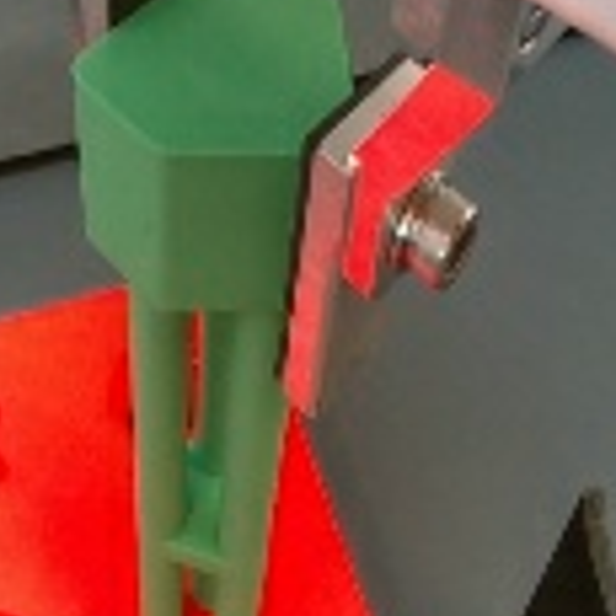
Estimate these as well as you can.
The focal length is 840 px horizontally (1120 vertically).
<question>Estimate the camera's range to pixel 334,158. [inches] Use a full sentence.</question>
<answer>The depth of pixel 334,158 is 4.3 inches.</answer>
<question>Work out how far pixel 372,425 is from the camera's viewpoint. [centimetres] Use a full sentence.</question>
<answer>The distance between the lens and pixel 372,425 is 35.3 centimetres.</answer>
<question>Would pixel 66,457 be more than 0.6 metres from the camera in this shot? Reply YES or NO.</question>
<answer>NO</answer>
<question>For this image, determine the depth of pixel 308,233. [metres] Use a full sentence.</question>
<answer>Pixel 308,233 lies at roughly 0.114 metres from the camera.</answer>
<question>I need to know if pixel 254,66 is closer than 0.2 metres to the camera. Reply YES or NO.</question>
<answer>YES</answer>
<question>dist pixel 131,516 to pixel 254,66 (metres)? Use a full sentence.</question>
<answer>The distance of pixel 131,516 from pixel 254,66 is about 0.159 metres.</answer>
